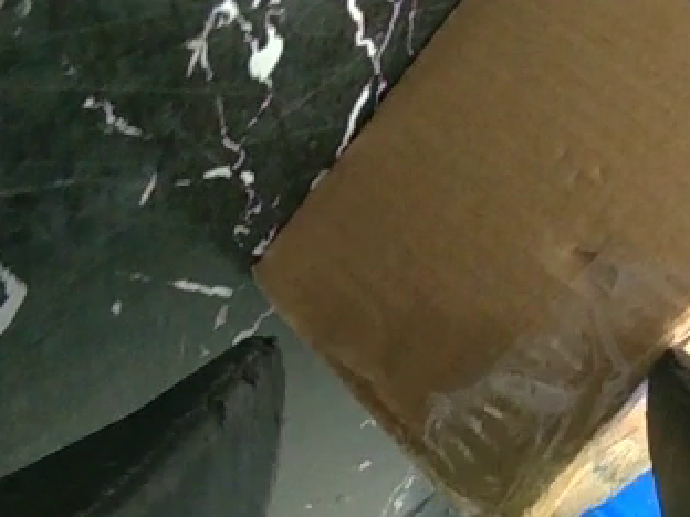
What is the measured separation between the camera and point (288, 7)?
128mm

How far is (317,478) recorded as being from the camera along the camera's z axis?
0.909ft

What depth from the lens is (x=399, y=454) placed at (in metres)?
0.331

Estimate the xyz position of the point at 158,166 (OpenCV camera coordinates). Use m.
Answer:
(-0.024, -0.012, 0.130)

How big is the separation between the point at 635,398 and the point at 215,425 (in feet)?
0.204

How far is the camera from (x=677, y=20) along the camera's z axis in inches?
5.45

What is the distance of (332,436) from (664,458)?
0.455ft

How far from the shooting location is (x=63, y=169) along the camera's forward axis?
11.8 cm

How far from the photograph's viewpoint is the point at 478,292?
143 millimetres

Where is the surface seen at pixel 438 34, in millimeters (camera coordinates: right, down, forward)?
(16, -37, 158)

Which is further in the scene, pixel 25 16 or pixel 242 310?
pixel 242 310

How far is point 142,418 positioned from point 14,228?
0.090 ft

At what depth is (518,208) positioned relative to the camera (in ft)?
0.470

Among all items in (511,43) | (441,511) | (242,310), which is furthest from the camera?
(441,511)

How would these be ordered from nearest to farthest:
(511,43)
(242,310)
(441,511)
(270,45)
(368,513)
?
(270,45)
(511,43)
(242,310)
(368,513)
(441,511)

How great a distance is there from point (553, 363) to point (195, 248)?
57 millimetres

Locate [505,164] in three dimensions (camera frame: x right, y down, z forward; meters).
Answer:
(0.025, -0.015, 0.146)

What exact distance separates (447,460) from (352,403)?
121 millimetres

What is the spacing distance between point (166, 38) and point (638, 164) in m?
0.068

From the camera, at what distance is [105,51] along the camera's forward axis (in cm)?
11.0

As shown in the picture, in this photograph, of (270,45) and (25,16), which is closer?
(25,16)

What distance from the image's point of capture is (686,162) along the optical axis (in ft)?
0.439

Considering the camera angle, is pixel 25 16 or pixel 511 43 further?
pixel 511 43
